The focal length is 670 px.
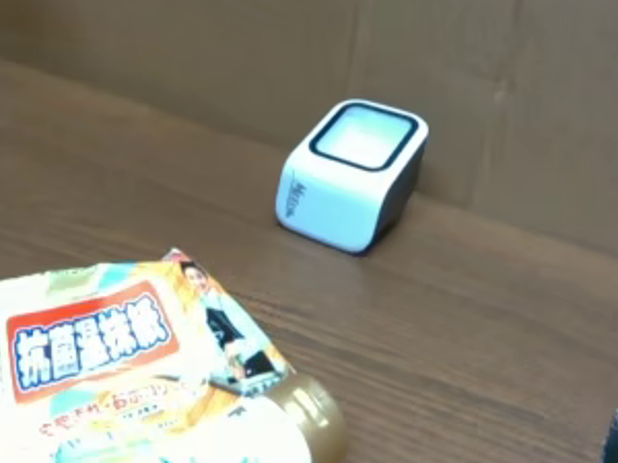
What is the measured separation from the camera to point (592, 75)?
0.567 m

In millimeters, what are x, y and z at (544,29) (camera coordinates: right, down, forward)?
(201, -173, 573)

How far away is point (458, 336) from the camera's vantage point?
18.23 inches

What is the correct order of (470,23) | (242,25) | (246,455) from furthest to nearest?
(242,25), (470,23), (246,455)

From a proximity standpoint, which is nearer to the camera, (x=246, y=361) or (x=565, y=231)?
(x=246, y=361)

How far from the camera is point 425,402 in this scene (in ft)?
1.304

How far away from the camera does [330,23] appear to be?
0.667 meters

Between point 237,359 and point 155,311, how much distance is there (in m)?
0.050

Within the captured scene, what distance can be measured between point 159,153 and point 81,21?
0.939ft

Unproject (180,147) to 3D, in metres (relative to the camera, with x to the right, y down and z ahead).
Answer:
(-0.137, -0.089, 0.697)

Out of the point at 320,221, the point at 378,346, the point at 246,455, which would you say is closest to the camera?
the point at 246,455

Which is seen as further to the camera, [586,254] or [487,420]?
[586,254]

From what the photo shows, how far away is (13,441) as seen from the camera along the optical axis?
283 millimetres

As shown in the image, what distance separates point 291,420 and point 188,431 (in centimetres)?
4.6

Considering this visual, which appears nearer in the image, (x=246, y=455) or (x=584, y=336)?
(x=246, y=455)

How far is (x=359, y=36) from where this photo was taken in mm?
657

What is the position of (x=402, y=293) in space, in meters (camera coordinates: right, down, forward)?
(0.068, 0.045, 0.501)

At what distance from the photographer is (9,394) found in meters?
0.299

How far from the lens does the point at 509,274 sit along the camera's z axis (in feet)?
1.809

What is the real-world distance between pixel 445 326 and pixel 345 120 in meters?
0.205

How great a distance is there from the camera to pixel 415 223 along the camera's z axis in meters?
0.610

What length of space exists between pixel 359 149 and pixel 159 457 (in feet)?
1.087

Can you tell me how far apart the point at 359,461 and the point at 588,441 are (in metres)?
0.137
